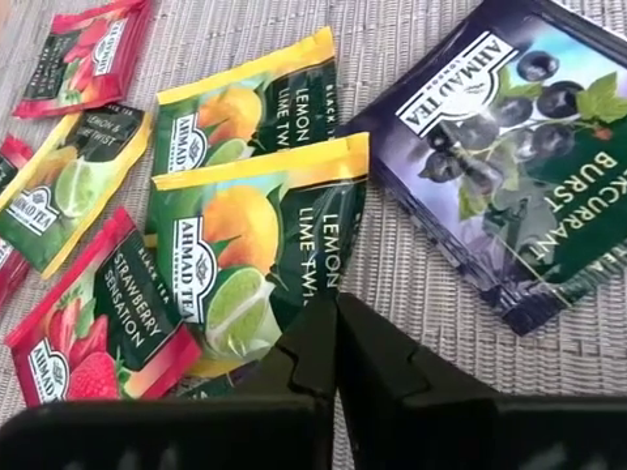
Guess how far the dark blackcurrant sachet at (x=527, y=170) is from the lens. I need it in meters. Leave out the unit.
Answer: 0.103
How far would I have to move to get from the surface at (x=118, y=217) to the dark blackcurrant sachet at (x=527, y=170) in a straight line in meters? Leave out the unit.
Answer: 0.134
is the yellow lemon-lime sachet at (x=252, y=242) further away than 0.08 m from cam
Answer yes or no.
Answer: yes
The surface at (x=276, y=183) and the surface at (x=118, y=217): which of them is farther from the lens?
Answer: surface at (x=118, y=217)
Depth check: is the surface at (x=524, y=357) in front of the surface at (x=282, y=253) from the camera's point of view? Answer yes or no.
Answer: yes
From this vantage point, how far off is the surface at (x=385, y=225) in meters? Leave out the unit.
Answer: 0.113
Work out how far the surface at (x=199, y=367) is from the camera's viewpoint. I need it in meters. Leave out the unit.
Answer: 0.122
